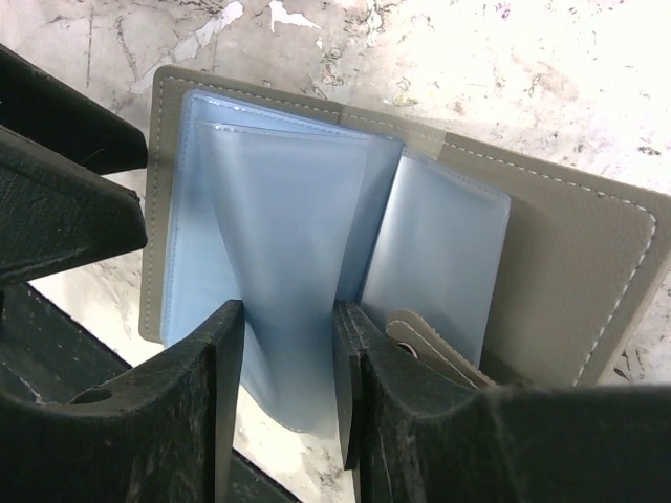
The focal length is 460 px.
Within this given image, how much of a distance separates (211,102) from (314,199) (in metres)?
0.04

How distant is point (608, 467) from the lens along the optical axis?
31mm

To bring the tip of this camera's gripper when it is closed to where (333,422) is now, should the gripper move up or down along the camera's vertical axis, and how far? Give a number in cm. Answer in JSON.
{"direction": "down", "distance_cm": 4.2}

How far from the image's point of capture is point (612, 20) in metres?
0.11

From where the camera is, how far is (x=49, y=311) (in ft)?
0.81

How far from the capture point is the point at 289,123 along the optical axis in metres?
0.13

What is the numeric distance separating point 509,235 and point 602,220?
0.068ft

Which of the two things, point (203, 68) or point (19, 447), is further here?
point (203, 68)

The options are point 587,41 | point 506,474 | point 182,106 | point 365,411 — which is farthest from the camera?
point 182,106

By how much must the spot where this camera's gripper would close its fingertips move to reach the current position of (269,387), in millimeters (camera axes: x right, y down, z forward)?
(-7, 27, 4)

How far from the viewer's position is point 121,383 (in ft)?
0.26

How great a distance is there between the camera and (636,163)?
4.65 inches

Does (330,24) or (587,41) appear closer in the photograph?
(587,41)

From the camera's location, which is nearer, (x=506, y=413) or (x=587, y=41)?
(x=506, y=413)

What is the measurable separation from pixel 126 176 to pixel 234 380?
0.12 meters

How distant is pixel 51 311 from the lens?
0.812ft

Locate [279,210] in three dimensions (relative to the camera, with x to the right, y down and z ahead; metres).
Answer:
(-0.017, -0.012, 0.133)

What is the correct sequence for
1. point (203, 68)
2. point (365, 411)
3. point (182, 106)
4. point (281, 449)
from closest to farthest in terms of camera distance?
point (365, 411), point (182, 106), point (203, 68), point (281, 449)

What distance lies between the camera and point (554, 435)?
33 millimetres

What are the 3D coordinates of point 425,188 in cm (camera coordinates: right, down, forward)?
(2.4, -1.7, 12.4)

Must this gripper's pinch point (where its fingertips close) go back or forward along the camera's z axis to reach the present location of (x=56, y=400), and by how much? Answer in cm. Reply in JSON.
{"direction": "forward", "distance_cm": 11.3}

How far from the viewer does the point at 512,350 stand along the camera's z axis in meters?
0.12

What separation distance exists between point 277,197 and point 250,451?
12.7 cm

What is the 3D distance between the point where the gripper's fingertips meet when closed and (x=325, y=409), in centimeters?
3.8

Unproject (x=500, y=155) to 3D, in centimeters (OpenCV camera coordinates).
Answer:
(4.3, -2.5, 12.2)

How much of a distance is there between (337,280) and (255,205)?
0.03 m

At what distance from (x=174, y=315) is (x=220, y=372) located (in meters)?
0.06
